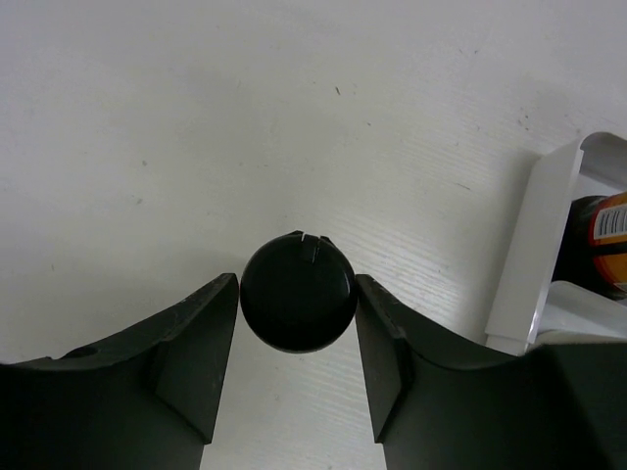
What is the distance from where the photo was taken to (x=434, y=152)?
25.5cm

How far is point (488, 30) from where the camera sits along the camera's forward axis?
0.27 meters

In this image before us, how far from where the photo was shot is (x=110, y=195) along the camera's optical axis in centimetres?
23.2

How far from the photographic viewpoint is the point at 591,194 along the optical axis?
10.21 inches

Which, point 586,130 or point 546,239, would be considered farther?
point 586,130

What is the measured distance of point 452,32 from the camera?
10.60 inches

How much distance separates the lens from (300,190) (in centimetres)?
24.3

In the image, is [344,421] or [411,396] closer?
[411,396]

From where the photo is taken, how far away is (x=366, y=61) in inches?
10.23

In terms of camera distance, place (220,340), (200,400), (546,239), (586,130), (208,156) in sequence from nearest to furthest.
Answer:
(200,400) < (220,340) < (546,239) < (208,156) < (586,130)

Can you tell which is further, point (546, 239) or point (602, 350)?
point (546, 239)

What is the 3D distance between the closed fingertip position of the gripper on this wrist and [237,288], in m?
0.02

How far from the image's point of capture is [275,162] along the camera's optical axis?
0.24 m

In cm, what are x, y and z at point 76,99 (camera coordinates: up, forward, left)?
(8.9, 23.9, 14.5)

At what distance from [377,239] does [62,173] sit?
0.654 feet

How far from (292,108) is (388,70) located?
2.85 inches

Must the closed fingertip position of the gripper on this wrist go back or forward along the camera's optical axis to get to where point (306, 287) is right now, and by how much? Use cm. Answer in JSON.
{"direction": "back", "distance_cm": 1.8}

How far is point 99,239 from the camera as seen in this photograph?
0.23 meters

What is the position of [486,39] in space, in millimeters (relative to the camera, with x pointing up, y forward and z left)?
(144, 271, -129)

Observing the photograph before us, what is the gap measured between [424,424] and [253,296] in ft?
0.26

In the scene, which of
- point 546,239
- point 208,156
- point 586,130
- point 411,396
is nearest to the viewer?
point 411,396

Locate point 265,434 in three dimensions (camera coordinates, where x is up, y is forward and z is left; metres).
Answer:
(-0.113, 0.221, 0.024)

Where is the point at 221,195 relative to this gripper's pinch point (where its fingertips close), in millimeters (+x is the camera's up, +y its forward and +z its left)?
(45, 89, 48)

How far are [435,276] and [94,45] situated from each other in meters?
0.27

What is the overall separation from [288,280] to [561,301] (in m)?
0.19

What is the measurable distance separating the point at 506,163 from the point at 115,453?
274mm

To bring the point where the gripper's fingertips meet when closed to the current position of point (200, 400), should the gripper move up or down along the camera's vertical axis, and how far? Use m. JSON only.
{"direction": "down", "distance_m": 0.025}
